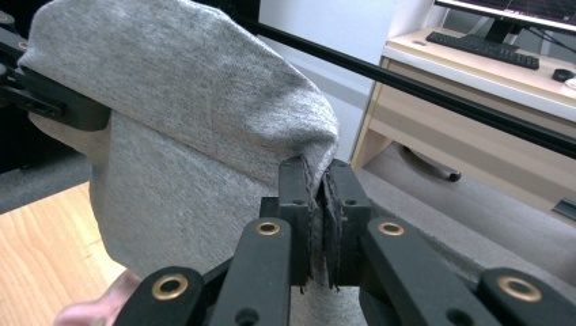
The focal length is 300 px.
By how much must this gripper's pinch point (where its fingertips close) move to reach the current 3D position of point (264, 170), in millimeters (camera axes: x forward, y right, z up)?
(10, -18, 3)

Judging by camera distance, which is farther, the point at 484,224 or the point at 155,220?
the point at 484,224

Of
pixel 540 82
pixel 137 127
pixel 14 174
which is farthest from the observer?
pixel 14 174

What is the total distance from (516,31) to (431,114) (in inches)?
28.67

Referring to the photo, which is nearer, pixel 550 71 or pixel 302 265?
pixel 302 265

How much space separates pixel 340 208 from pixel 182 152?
0.096 meters

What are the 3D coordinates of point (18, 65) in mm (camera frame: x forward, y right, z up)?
(150, -137, 49)

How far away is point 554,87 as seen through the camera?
97.6 cm

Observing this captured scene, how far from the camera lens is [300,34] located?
1.425m

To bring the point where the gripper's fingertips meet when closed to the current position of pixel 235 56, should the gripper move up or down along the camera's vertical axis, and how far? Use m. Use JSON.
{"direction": "up", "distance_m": 0.046}

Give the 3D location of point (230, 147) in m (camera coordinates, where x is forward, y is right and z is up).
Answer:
(0.128, -0.025, 0.007)

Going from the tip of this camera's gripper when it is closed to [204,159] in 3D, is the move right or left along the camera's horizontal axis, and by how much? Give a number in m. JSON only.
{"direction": "left", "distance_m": 0.049}

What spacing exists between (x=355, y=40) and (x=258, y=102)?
130.2 cm

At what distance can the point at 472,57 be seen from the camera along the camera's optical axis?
3.783ft

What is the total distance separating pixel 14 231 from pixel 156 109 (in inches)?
19.96

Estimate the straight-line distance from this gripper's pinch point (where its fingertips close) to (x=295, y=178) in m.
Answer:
0.022

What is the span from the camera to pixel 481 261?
127.3 cm

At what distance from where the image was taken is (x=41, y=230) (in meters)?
0.469

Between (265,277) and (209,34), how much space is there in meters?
0.092

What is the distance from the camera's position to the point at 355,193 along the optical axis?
0.271 feet

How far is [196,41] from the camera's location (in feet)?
0.365

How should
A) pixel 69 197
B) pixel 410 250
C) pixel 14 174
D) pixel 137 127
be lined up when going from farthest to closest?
pixel 14 174
pixel 69 197
pixel 137 127
pixel 410 250

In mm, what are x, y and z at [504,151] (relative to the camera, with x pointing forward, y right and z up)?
(1108, 822, 43)

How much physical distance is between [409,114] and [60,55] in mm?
1332

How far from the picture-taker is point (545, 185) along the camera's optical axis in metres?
1.067

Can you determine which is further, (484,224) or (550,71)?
(484,224)

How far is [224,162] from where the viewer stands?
136 mm
